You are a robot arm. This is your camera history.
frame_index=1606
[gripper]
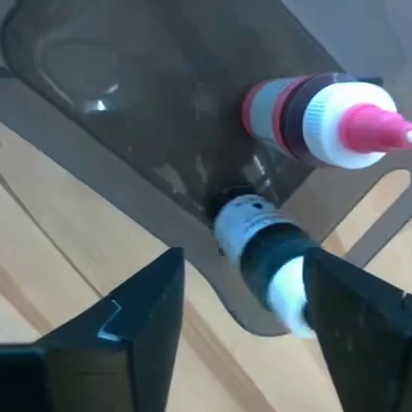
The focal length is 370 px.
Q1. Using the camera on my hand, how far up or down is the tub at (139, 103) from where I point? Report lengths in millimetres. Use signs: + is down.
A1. -37

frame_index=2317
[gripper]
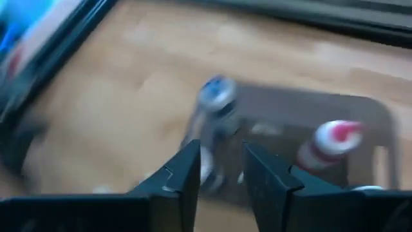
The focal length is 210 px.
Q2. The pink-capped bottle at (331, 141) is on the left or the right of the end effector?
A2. right

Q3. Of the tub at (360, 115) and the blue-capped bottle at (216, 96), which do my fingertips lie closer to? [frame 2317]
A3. blue-capped bottle

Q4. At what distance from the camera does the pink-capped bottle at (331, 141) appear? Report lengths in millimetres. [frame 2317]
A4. 182

